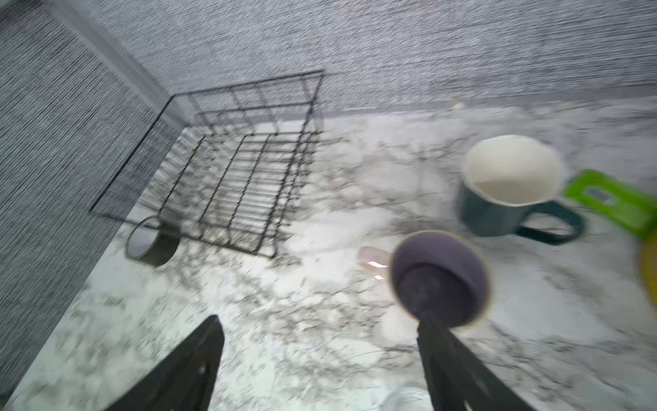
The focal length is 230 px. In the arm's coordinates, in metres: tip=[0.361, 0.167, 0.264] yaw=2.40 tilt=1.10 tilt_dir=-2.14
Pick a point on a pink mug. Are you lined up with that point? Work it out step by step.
Pink mug: pixel (441, 281)
Spot straight below the gripper: (383, 357)
Error right in the picture ~ 0.087 m
Error up in the picture ~ 0.080 m
Picture right, in the arm's axes = (cos(yaw), sin(yaw)) = (cos(2.40), sin(2.40)) = (-0.737, 0.675)
Picture up, in the arm's axes = (-sin(yaw), cos(yaw)) = (-0.675, -0.737)
Move = error right * picture right + error up * picture up = 0.087 * (-0.737, 0.675) + 0.080 * (-0.675, -0.737) = (-0.118, 0.000) m
New position = tip + move = (0.361, 0.167) + (-0.118, 0.000) = (0.243, 0.167) m
Distance to move = sqrt((-0.118)**2 + 0.000**2) = 0.118 m
Lined up (within 0.02 m)? 0.118 >= 0.02, so no
